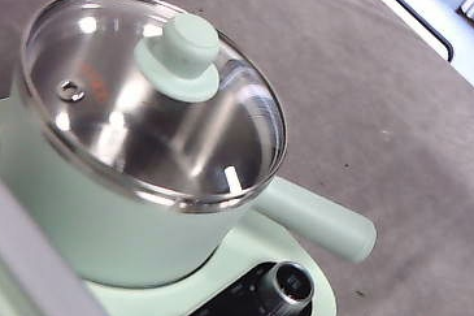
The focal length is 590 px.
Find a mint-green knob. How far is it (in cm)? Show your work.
Pixel: (177, 59)
Endpoints: (163, 29), (209, 96)
Span in pixels = sqrt((209 - 163)^2 + (96 - 29)^2) = 81 px
Real span ≈ 4.2 cm
Distance = focal length * real span / span in pixels = 590 * 4.2 / 81 = 30.6 cm
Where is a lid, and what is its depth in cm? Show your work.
Pixel: (144, 95)
Endpoints: (25, 36), (278, 163)
Span in pixels = sqrt((278 - 25)^2 + (163 - 36)^2) = 283 px
Real span ≈ 15.1 cm
Distance = focal length * real span / span in pixels = 590 * 15.1 / 283 = 31.5 cm
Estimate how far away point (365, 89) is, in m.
0.729
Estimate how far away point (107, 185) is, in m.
0.280
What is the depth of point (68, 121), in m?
0.284
